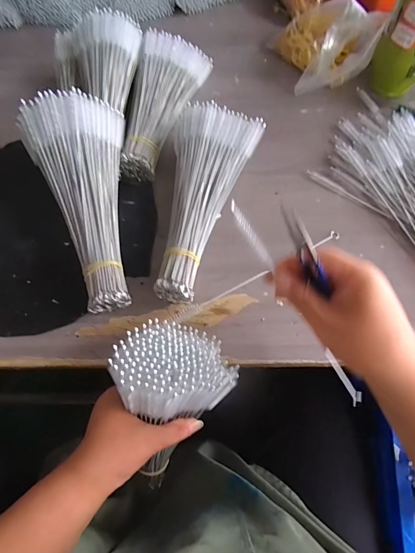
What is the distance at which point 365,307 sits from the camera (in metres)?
0.236

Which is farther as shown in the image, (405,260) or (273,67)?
(273,67)

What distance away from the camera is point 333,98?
530mm

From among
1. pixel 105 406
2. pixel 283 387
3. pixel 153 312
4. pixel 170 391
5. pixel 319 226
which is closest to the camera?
pixel 170 391

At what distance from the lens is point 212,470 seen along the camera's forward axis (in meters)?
0.439

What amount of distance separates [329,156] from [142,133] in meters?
0.257

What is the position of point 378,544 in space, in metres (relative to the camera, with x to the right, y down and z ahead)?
(0.198, 0.311, 0.400)

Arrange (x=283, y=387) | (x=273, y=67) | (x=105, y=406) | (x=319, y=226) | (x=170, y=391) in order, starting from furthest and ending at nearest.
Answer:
(x=273, y=67) → (x=283, y=387) → (x=319, y=226) → (x=105, y=406) → (x=170, y=391)

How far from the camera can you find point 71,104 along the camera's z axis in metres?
0.397

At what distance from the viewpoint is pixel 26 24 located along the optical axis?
0.656 metres

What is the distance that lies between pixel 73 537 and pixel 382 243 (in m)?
0.430

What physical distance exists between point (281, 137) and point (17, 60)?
0.494 metres

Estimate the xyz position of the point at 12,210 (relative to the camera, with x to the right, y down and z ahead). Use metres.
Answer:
(-0.252, -0.086, 0.446)

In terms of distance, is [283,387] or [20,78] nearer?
[283,387]

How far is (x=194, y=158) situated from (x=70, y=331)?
0.246 metres

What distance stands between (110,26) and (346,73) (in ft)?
1.152

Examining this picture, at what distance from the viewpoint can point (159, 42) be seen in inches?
20.56

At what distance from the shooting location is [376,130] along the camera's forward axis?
1.560 ft

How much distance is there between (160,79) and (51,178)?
243mm

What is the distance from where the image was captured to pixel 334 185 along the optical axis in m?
0.454

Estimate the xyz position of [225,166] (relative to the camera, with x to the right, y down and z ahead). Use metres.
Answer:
(0.022, -0.134, 0.419)

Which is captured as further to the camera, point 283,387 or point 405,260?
point 283,387

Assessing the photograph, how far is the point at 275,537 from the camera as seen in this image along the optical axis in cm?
31.8
